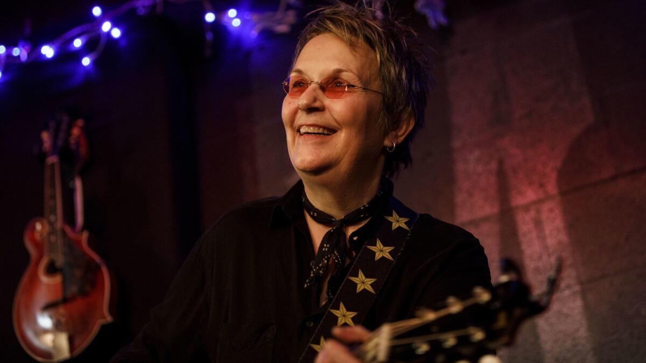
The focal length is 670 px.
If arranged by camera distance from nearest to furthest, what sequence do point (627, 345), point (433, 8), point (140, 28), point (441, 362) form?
point (441, 362)
point (627, 345)
point (433, 8)
point (140, 28)

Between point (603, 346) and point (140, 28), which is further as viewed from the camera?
point (140, 28)

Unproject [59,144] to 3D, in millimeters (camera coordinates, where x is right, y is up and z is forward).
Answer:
(-1561, 220, 3994)

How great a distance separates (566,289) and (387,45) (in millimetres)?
1448

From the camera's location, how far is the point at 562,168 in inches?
121

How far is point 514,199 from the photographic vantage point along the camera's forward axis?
10.4 ft

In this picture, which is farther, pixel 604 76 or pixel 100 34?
pixel 100 34

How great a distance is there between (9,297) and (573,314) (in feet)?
10.8

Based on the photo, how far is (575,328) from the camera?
9.67 ft

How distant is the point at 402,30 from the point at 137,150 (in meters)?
2.19

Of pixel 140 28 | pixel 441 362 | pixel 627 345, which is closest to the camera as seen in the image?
pixel 441 362

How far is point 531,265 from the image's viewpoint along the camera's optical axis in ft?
10.2

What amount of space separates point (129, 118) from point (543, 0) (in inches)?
97.2

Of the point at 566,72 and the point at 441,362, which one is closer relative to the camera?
the point at 441,362

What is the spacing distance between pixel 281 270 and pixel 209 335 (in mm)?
310

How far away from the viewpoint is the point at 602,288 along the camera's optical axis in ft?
9.56

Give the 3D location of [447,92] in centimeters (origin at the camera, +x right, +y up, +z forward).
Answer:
(64, 46, 346)

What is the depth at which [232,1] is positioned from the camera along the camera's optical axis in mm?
4098

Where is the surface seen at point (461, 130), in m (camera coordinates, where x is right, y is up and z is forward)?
(0.69, 0.25, 3.38)

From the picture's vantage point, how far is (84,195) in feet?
13.7

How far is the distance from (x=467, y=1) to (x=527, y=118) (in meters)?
0.73

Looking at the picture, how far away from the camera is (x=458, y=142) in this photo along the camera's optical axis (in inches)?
133

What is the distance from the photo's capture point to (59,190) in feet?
12.8
